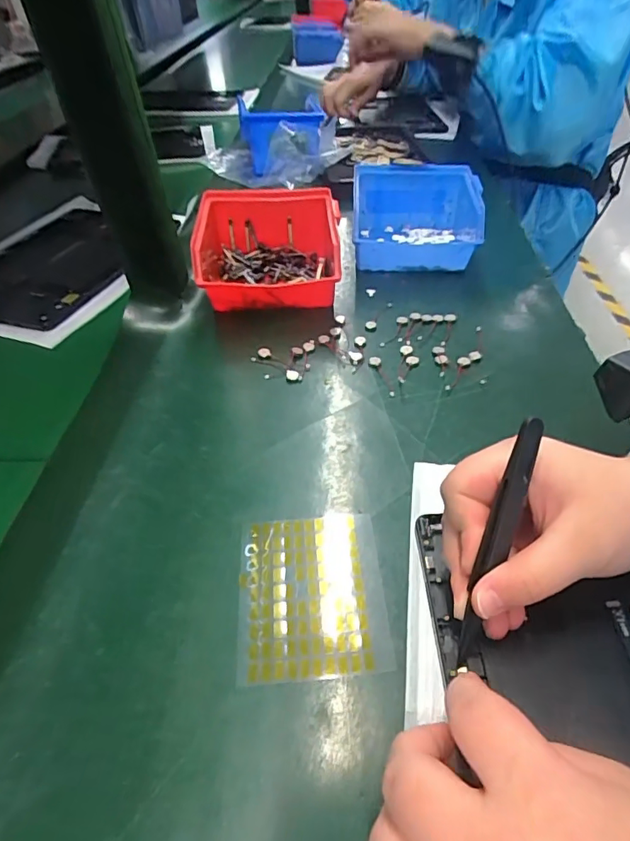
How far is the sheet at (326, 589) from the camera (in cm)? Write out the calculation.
Opposite edges: (323, 515), (323, 680)
Physical size ≈ 8.6 cm
Size in pixels = 680 - 515 = 165 px
Focal length ≈ 480 px
Distance = focal length × physical size / size in pixels = 480 × 8.6 / 165 = 25.0 cm
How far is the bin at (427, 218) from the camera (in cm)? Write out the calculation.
Opposite edges: (353, 218), (484, 218)
Physical size ≈ 13.5 cm
Size in pixels = 484 - 353 = 131 px
Distance = focal length × physical size / size in pixels = 480 × 13.5 / 131 = 49.5 cm
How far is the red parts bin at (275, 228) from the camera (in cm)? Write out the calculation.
Opposite edges: (190, 249), (341, 249)
Physical size ≈ 13.9 cm
Size in pixels = 341 - 190 = 151 px
Distance = focal length × physical size / size in pixels = 480 × 13.9 / 151 = 44.2 cm
